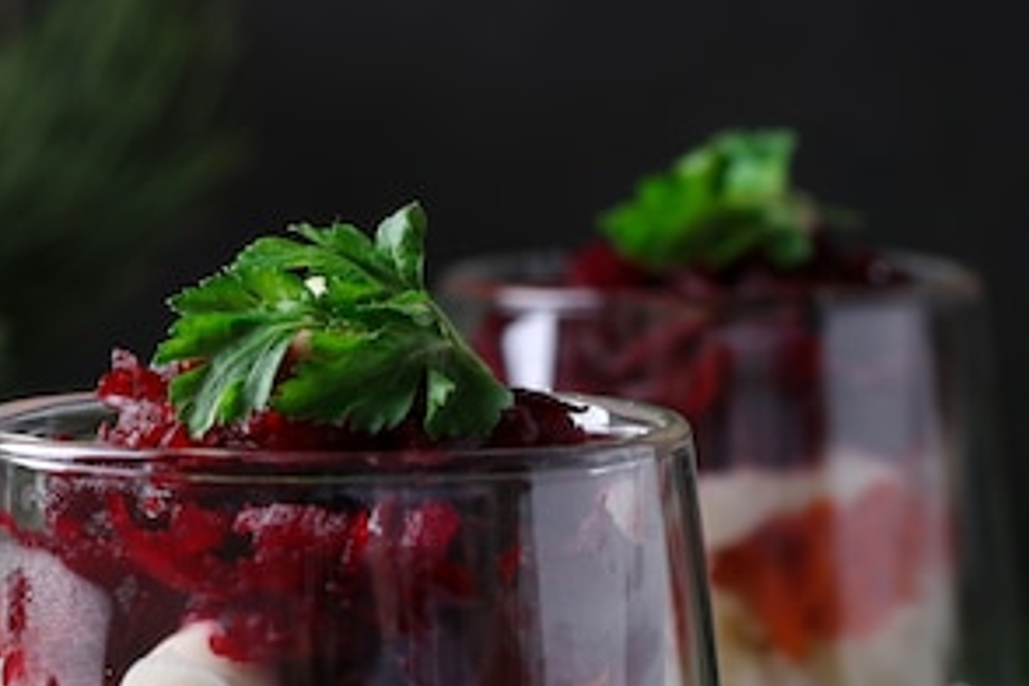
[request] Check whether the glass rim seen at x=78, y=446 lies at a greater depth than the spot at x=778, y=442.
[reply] No.
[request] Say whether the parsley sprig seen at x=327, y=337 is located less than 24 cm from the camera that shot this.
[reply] No.
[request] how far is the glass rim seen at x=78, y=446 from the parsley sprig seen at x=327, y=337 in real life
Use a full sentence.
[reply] Between the parsley sprig seen at x=327, y=337 and the glass rim seen at x=78, y=446, the distance is 2.8 cm.
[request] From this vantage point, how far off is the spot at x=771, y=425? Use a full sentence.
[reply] The spot at x=771, y=425 lies at roughly 71.6 cm from the camera.
